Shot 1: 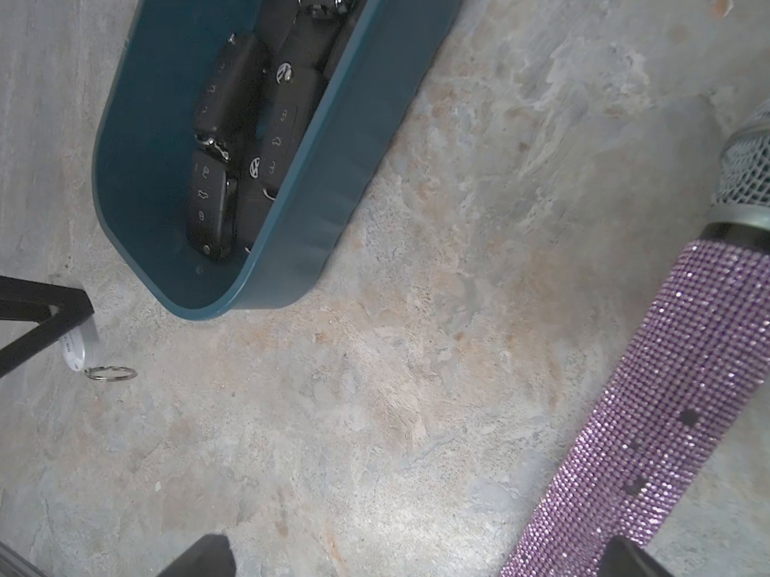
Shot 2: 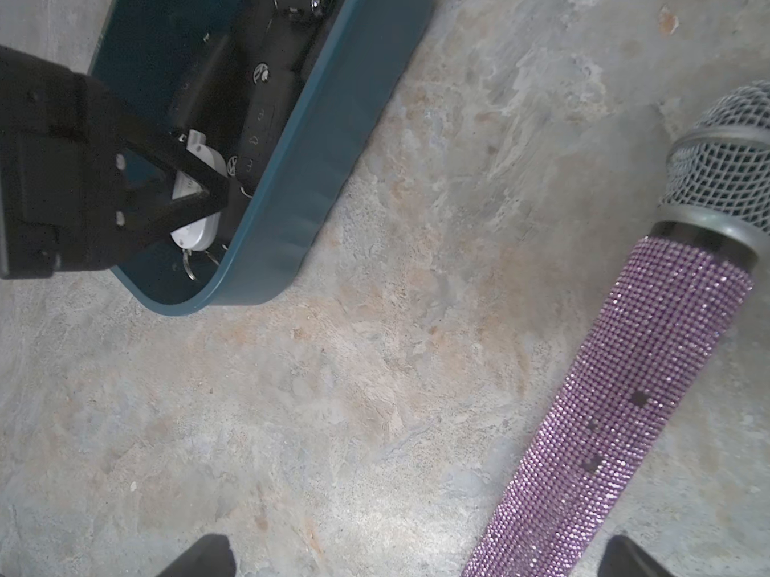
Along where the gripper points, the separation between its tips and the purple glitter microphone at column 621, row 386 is 5.7 cm.
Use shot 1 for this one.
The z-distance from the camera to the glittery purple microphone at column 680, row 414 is 12.9 cm.
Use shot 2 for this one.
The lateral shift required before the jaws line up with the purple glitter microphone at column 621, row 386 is 7.7 cm to the right.
